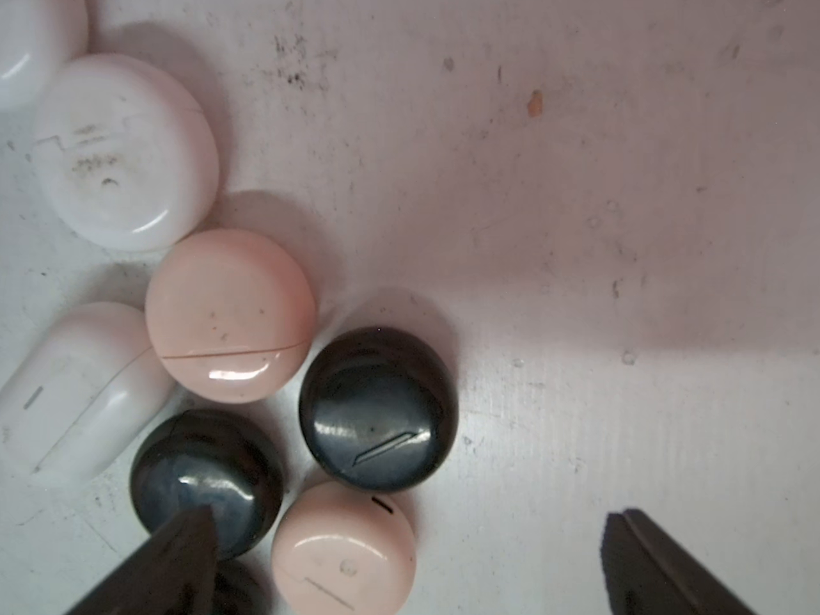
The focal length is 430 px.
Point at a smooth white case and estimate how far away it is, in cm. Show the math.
Pixel: (91, 385)
Edges: (14, 467), (144, 326)
Size in the image = sqrt((144 - 14)^2 + (467 - 326)^2) = 192 px
Real size ≈ 6.0 cm
Depth = focal length * real size / size in the image = 430 * 6.0 / 192 = 13.4 cm
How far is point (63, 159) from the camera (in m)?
0.115
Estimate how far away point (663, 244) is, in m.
0.127
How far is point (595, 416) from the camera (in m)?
0.141
